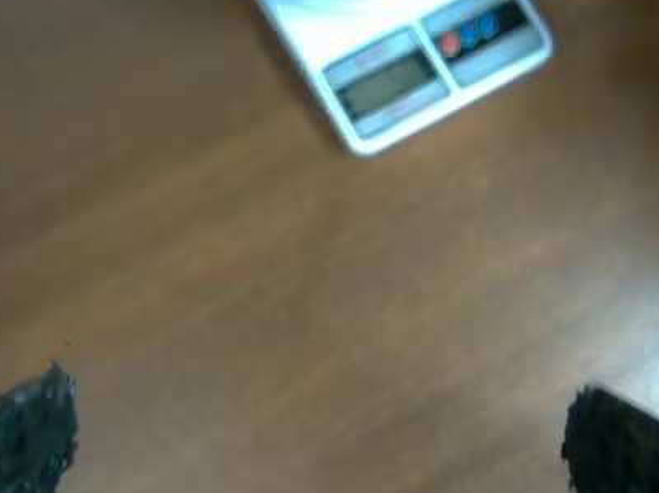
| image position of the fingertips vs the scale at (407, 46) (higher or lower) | Lower. |
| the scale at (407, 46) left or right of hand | Right. |
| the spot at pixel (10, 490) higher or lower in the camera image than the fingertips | Lower. |
